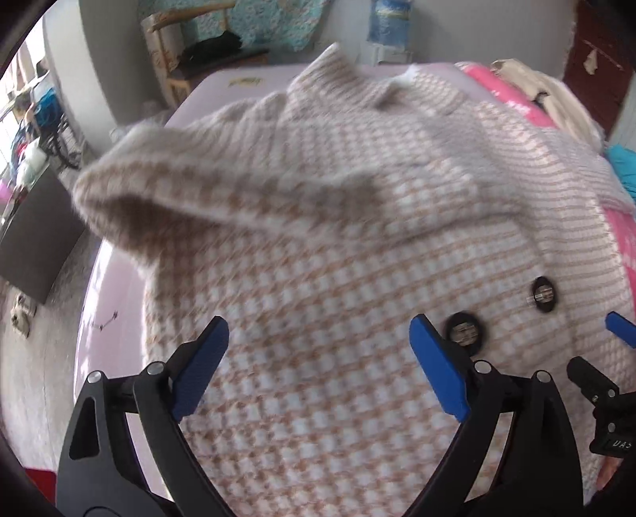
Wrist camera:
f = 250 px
Point to a pale lilac bed sheet, then give the depth in inches.
(115, 299), 5 in

From the camera, how far is the coat at (318, 377)? No need to be exact. Tell me briefly.
It's 4 in away.

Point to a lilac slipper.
There isn't a lilac slipper in this view.

